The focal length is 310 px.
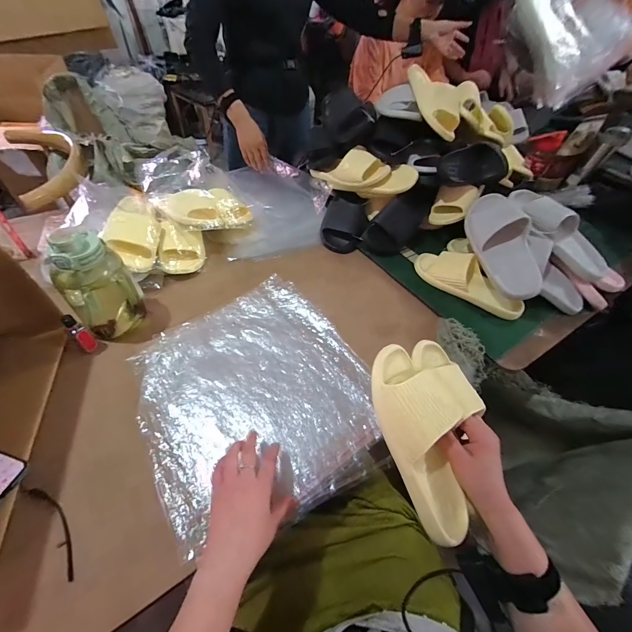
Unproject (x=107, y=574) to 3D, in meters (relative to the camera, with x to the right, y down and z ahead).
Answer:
(-0.271, 0.335, 0.403)

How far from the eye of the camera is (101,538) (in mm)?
420

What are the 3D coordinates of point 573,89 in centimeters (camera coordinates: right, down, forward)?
(109.4, -96.5, 129.7)

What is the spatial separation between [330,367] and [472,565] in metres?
0.348

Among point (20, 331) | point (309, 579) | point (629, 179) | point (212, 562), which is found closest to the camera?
point (212, 562)

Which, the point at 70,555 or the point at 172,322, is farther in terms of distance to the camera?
the point at 172,322

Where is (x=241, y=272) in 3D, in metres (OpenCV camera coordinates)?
(-0.191, -0.114, 0.787)

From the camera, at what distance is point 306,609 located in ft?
1.570

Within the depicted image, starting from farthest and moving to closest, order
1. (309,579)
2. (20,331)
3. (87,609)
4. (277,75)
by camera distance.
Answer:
(277,75)
(20,331)
(309,579)
(87,609)

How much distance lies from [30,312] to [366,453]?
0.661 m

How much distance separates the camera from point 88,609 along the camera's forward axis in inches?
14.94

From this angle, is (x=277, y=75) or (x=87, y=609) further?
(x=277, y=75)

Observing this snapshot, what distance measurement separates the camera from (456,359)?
65.5 cm

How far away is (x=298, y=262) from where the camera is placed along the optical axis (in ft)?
2.656

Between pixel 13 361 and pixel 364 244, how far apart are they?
796 mm

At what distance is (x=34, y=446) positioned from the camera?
1.537 ft

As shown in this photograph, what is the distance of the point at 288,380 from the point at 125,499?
11.76 inches

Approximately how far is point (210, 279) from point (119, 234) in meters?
0.211

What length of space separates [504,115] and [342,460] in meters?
1.147

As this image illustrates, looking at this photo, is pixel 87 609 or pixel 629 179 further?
pixel 629 179

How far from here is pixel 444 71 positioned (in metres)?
1.452

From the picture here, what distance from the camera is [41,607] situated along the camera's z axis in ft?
1.222

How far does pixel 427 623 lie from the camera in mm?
466
